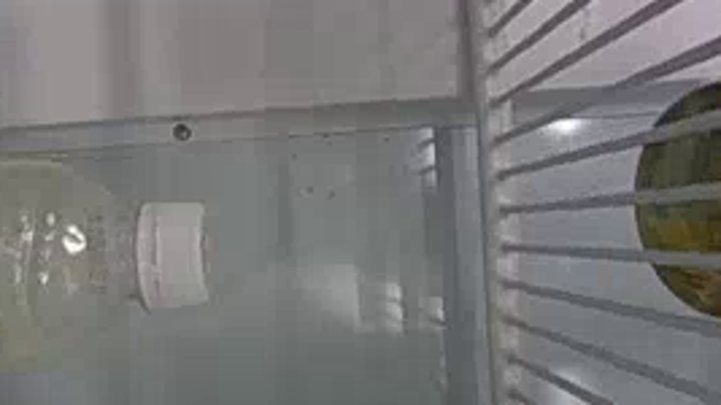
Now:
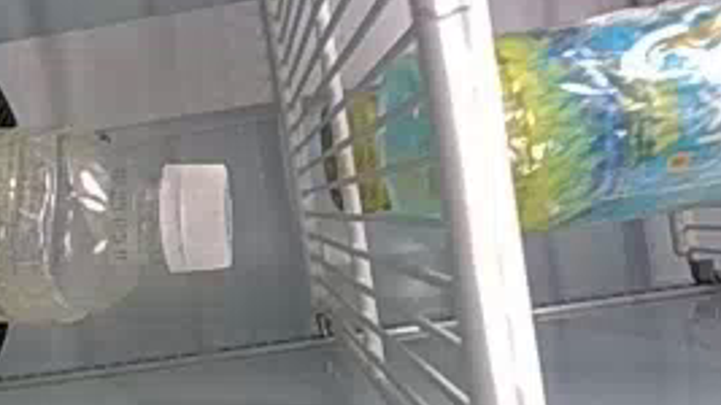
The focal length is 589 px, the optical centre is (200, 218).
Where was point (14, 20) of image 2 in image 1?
out of view
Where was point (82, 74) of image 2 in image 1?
[163, 28]
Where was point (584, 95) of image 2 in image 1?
out of view
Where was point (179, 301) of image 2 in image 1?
[272, 389]
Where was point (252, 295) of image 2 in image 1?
[388, 395]
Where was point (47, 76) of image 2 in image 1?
[110, 28]
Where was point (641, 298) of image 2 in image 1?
out of view
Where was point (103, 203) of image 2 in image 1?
moved
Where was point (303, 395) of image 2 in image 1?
out of view
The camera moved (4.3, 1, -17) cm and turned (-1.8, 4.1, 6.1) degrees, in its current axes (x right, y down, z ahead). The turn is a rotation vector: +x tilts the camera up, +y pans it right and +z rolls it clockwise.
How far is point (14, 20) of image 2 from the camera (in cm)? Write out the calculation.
In image 1: out of view, so can't triangulate
Estimated depth ~ 49.6 cm
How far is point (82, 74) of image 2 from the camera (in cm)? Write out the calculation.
In image 1: (163, 28)
Lens distortion: small
Without the rotation = (163, 28) rotated by (1.8, -4.1, -6.1) degrees = (98, 13)
Disparity in y = 13 - 74 = -61 px
Pixels from centre = 13 - 218 = -205 px
Depth = (focal length * move down - pixels from centre * move ahead) / disparity = (589 * 1 - (-205) * (-17)) / (-61) = (589 - 3485) / (-61) = -2896 / (-61) = 47.5 cm
